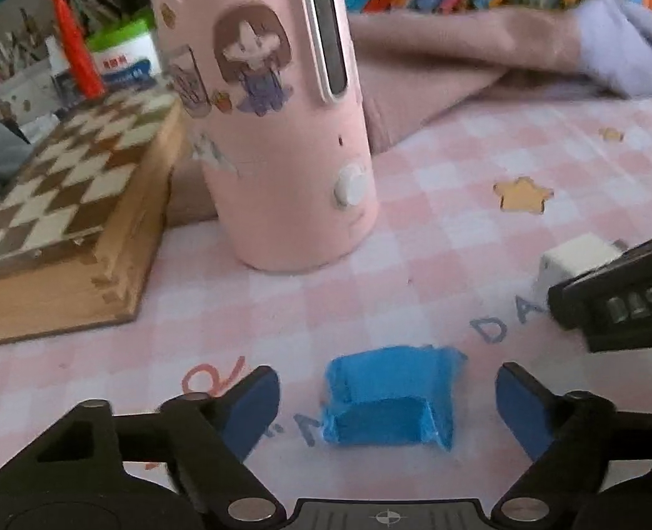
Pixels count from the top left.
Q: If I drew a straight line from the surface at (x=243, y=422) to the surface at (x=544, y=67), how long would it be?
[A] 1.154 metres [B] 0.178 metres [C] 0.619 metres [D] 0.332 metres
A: [D] 0.332 metres
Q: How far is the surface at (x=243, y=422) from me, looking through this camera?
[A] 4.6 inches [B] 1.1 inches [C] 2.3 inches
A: [A] 4.6 inches
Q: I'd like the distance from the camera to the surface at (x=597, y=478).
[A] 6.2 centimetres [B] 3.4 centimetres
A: [A] 6.2 centimetres
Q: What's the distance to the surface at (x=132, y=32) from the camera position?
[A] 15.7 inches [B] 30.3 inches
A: [A] 15.7 inches
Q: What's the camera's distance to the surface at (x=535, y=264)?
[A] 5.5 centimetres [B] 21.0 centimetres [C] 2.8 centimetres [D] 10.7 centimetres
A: [B] 21.0 centimetres
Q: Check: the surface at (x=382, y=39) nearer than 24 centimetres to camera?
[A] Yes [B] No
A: [B] No
